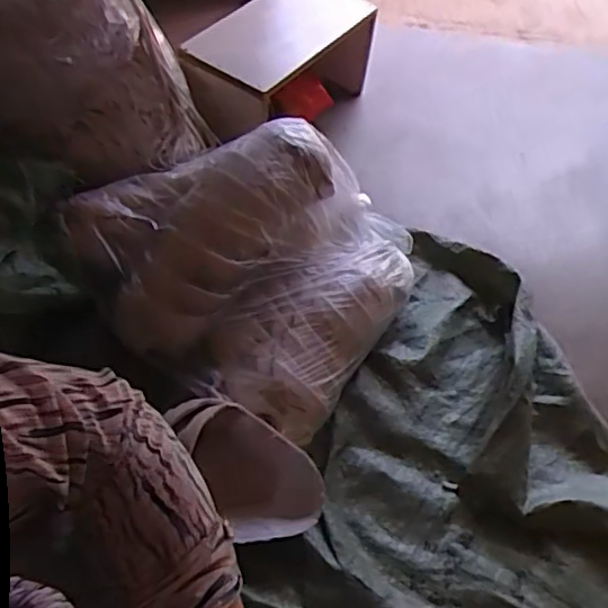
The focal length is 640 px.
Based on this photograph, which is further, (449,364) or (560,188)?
(560,188)

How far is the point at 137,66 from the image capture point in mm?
1018

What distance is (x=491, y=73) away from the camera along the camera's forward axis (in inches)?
64.52

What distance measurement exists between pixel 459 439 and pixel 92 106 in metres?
0.787

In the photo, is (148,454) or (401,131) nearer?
(148,454)

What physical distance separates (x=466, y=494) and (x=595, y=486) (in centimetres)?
20.9

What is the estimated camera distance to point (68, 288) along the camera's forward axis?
100.7cm

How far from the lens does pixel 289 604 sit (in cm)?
83.5

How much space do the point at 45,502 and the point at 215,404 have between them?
57.1cm

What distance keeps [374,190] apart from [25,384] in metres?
1.103

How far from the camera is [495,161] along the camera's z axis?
4.734 ft

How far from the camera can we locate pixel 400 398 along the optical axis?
1047 millimetres

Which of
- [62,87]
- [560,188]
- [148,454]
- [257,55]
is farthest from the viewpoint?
[560,188]

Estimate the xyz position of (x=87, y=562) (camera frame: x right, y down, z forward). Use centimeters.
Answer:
(-29.0, 34.5, 85.9)

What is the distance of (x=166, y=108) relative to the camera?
109.3cm

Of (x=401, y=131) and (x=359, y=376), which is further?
(x=401, y=131)

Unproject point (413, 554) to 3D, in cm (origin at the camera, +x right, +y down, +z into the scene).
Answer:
(15.6, 35.6, 91.3)

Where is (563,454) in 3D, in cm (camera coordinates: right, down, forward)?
(41.6, 24.1, 103.0)

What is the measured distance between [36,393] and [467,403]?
0.864 meters

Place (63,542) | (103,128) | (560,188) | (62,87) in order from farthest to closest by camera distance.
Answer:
(560,188), (103,128), (62,87), (63,542)

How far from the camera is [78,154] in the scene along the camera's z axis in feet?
3.556

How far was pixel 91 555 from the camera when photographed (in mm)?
861

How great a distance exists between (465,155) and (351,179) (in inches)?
15.82
